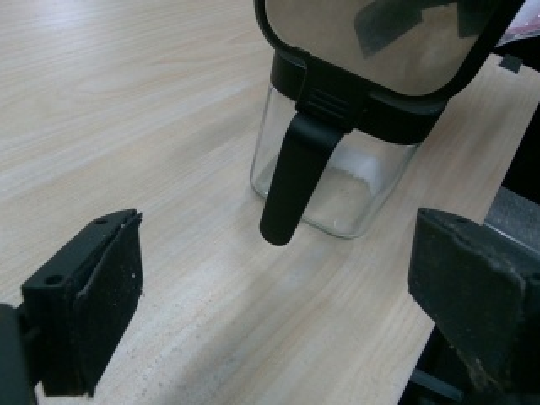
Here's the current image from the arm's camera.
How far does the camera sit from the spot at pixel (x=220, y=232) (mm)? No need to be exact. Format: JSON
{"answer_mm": 188}
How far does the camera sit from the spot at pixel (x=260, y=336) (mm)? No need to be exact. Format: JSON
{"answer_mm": 154}
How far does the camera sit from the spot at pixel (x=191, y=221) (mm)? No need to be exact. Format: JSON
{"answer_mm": 189}
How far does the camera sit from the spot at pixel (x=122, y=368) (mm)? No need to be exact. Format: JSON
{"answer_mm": 134}
